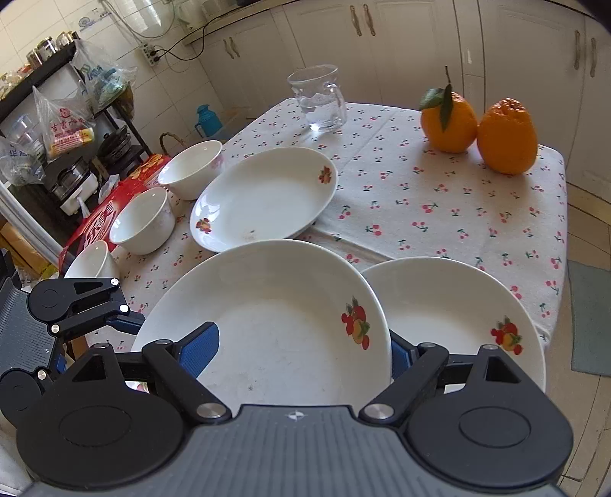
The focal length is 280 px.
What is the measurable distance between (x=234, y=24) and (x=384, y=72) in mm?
849

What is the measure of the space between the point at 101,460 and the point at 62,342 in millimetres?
173

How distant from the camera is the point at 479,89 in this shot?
71.1 cm

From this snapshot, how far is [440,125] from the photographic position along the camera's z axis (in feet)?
0.894

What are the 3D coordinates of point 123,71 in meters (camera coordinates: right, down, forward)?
(-0.753, -0.830, 0.853)

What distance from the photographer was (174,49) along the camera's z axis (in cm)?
127.9

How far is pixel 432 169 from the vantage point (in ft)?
0.983

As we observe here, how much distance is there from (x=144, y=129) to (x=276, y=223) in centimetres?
164.2

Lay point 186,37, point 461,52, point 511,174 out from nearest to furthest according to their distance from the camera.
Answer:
point 511,174
point 461,52
point 186,37

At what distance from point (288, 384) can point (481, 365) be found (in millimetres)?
98

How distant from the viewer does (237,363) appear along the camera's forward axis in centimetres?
15.7

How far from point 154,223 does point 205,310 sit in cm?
20.5

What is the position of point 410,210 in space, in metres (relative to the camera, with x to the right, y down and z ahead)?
(0.118, -0.054, 0.274)

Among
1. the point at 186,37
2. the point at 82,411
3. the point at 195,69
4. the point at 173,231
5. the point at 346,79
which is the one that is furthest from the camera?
the point at 195,69

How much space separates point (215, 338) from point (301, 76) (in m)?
0.425

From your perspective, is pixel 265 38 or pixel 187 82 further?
pixel 187 82

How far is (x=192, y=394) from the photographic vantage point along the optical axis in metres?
0.062

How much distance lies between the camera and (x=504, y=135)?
0.222m

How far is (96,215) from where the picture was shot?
616mm

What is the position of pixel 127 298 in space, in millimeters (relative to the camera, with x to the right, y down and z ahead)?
(-226, 48, 330)

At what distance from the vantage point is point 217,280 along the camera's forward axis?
18.1 cm

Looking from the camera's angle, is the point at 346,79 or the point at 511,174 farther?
the point at 346,79
